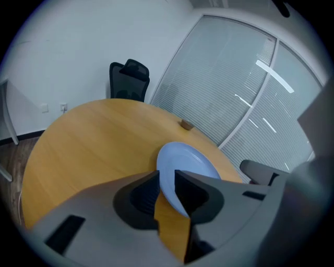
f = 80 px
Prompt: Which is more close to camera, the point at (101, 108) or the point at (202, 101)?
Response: The point at (101, 108)

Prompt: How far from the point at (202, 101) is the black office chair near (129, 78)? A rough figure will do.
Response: Approx. 805 millimeters

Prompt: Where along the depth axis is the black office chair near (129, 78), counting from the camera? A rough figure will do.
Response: Approx. 686 millimeters

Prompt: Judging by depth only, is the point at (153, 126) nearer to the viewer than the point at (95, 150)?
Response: No

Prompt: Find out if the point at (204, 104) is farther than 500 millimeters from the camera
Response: Yes

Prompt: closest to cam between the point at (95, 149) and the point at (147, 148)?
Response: The point at (95, 149)

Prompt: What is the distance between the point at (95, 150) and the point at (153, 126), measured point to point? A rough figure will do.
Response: Approx. 252 millimeters

